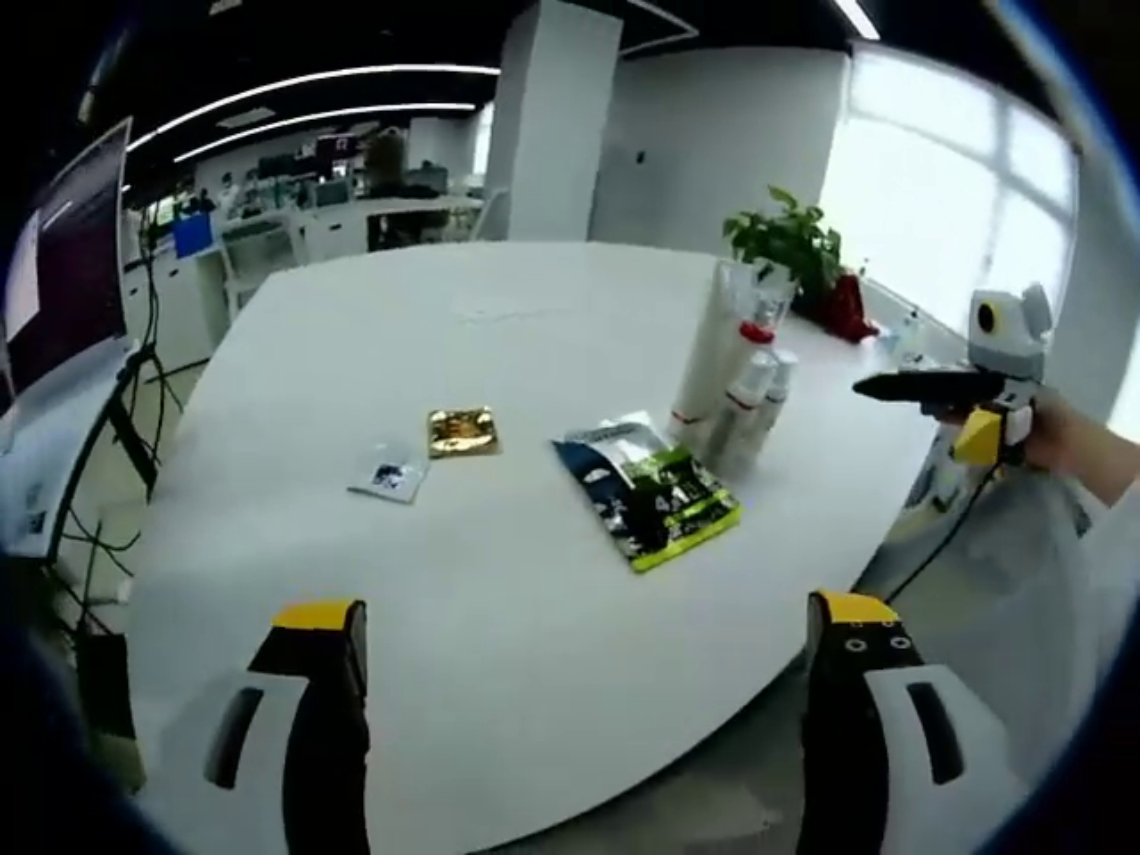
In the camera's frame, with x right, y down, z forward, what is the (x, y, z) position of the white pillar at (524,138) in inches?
-15.6, -84.1, 85.5
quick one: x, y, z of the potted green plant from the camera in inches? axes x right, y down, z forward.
22.4, -19.9, 31.9
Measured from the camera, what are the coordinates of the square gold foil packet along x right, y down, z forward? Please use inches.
-4.5, 0.2, 13.7
